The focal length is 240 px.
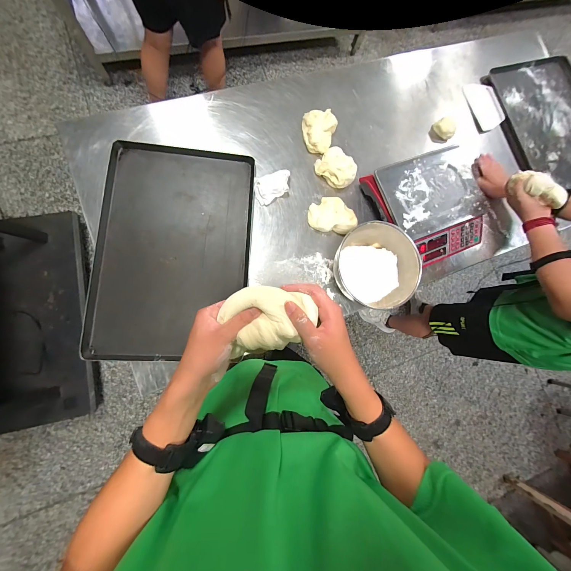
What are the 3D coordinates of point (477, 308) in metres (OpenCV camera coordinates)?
(0.654, 0.080, 0.833)

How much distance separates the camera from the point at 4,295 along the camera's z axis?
1.085 meters

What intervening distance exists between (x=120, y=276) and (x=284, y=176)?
0.524 metres

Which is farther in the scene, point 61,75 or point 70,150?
point 61,75

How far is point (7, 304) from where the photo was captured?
1.081m

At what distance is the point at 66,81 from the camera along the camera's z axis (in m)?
1.416

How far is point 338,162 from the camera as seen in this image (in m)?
0.727

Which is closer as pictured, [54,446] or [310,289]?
[310,289]

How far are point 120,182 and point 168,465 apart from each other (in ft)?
2.318

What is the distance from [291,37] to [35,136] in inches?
63.50

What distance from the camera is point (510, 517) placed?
1411 mm

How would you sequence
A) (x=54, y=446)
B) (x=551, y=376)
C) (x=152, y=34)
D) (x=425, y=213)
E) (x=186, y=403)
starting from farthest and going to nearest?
(x=551, y=376)
(x=54, y=446)
(x=152, y=34)
(x=425, y=213)
(x=186, y=403)

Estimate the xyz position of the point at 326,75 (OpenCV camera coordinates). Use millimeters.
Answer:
(133, -688, 802)

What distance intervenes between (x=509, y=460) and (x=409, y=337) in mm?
917

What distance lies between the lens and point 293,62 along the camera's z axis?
1617 millimetres

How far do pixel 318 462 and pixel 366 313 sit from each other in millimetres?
1248

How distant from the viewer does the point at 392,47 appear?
5.514ft

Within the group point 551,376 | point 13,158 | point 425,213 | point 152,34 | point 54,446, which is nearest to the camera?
point 425,213

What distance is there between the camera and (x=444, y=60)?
0.896m

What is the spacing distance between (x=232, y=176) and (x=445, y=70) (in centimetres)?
87.1

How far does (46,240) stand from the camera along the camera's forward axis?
1.183 meters

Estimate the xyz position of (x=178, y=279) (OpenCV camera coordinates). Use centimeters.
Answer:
(-29.2, -1.5, 66.8)

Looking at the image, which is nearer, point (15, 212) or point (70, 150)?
point (70, 150)
